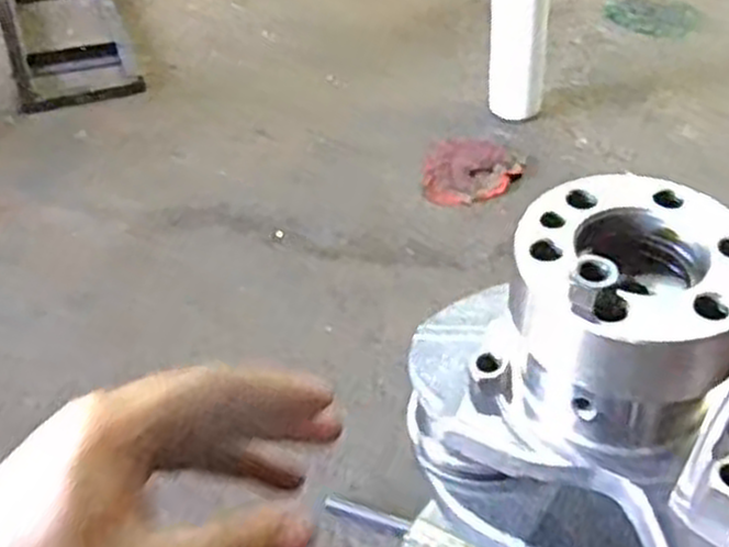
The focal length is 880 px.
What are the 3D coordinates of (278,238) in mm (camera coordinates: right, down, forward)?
(-136, -57, 1446)

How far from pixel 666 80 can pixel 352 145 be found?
2.334ft

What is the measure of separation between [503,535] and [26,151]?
1.474m

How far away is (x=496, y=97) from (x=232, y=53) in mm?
607

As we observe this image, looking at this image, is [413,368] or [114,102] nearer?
[413,368]

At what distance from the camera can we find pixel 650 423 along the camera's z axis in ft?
0.926

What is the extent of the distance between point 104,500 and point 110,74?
64.32 inches

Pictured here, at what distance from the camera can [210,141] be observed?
1.633 meters

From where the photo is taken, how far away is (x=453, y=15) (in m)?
2.018

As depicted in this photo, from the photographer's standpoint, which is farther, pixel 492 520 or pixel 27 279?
pixel 27 279

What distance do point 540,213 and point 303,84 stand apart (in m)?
1.586

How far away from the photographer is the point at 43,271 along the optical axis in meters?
1.338

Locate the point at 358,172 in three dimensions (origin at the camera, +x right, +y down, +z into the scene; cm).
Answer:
(-1.0, -18.2, 159.2)

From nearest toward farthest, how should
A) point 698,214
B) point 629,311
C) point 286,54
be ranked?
1. point 629,311
2. point 698,214
3. point 286,54

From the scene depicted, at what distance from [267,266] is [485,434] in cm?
111.2

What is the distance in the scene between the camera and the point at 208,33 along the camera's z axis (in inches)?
77.03

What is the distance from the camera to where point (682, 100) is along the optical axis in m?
1.745

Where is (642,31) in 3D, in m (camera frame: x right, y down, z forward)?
(0.653, -0.569, 1.972)

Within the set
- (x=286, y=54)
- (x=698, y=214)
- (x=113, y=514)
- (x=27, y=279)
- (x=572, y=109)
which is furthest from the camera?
(x=286, y=54)

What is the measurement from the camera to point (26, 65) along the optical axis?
1.783m

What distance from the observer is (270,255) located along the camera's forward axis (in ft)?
4.635

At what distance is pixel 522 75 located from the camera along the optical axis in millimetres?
1607

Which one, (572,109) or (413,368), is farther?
(572,109)
